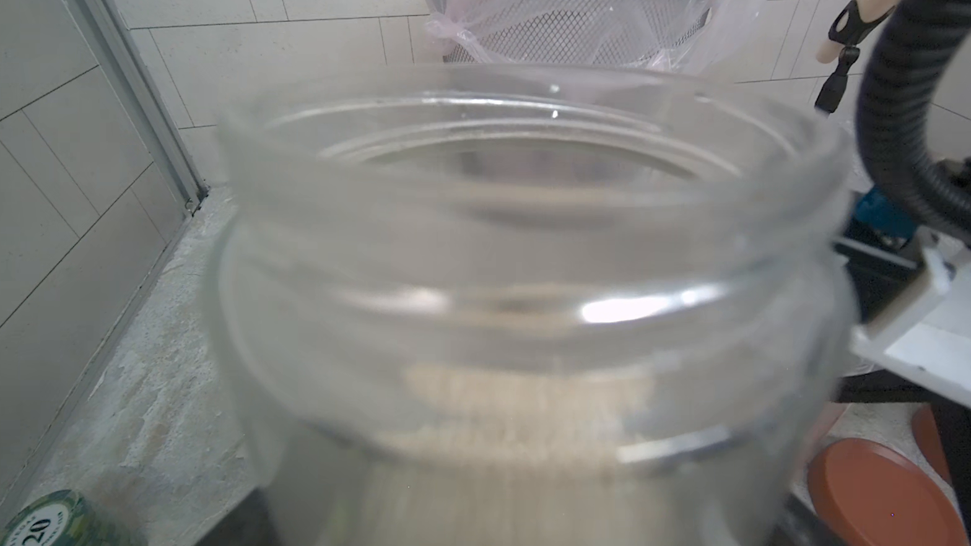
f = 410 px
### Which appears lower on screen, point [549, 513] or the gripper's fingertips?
Point [549, 513]

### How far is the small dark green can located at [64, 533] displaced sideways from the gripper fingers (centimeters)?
Left by 24 centimeters

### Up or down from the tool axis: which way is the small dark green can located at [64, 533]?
Down

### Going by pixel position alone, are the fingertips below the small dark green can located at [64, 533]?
No

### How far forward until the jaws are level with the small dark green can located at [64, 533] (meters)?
0.06 meters

